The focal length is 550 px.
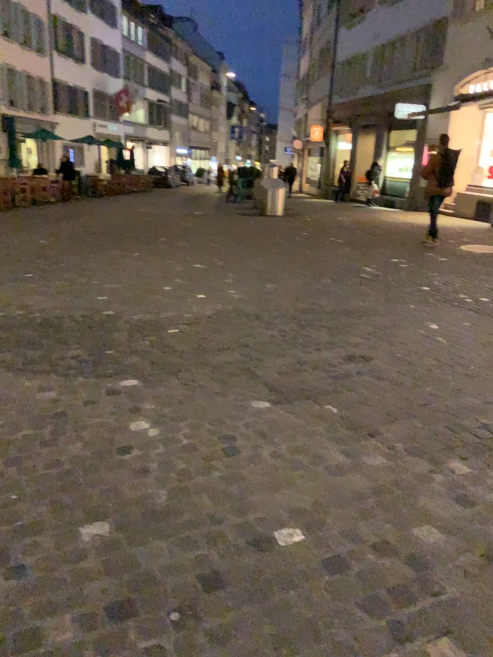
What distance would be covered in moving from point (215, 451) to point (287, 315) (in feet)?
7.35

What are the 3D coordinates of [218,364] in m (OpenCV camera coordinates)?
(-0.17, 0.28, 3.50)

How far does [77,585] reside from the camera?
1695 millimetres

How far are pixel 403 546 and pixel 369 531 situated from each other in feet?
0.41

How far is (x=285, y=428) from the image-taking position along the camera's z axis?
2684 millimetres

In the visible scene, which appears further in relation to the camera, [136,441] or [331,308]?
[331,308]

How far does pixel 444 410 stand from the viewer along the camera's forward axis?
2.90m

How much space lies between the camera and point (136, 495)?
84.1 inches

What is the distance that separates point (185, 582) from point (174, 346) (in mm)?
2232

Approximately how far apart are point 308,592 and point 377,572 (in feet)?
0.81

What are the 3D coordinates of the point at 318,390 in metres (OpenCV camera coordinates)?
(0.42, 0.39, 3.12)

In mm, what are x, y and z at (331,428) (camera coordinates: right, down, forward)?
(423, 529, 2689)

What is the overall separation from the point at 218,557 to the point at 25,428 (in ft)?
4.38

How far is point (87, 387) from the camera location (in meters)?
3.14

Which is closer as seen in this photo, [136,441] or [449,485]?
[449,485]

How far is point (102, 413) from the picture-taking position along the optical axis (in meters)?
2.82

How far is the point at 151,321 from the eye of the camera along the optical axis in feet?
14.4

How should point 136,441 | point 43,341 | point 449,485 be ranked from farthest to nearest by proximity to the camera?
point 43,341
point 136,441
point 449,485

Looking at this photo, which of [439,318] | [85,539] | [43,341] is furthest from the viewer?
[439,318]

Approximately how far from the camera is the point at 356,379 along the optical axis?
10.7 ft

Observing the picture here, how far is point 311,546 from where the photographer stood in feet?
6.14

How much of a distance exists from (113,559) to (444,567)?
109cm
